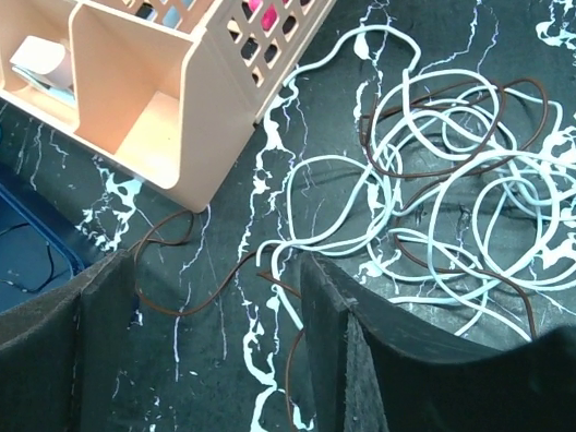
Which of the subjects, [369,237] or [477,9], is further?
[477,9]

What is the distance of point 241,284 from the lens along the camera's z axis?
0.864 feet

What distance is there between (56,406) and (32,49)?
0.27 metres

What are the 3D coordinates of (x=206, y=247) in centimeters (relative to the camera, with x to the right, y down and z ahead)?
(-4.8, 1.8, 27.5)

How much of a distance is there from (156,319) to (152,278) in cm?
2.4

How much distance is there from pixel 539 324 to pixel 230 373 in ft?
0.49

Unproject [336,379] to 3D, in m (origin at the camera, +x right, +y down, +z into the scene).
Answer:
(0.010, 0.034, 0.101)

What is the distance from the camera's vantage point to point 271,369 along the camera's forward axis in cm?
24.5

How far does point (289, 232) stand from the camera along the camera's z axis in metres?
0.27

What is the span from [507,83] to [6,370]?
27.2 centimetres

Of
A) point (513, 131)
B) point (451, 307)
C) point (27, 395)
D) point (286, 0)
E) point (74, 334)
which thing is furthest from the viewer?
point (286, 0)

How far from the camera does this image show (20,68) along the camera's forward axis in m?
0.28

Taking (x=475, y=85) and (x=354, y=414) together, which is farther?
(x=475, y=85)

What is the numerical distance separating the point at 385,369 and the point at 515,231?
19.7 centimetres

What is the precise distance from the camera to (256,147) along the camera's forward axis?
0.29 meters

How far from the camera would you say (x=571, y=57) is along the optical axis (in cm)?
26.3

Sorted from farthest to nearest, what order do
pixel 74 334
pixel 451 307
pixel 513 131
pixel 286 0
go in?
pixel 286 0 > pixel 513 131 > pixel 451 307 > pixel 74 334

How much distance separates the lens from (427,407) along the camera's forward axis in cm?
5.6

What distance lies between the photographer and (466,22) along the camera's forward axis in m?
0.28

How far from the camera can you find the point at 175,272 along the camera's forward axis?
275 millimetres

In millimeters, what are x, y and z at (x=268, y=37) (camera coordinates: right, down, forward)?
(-11, -100, 264)

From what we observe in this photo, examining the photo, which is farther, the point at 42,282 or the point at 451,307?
the point at 42,282

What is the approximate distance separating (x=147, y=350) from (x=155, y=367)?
10mm
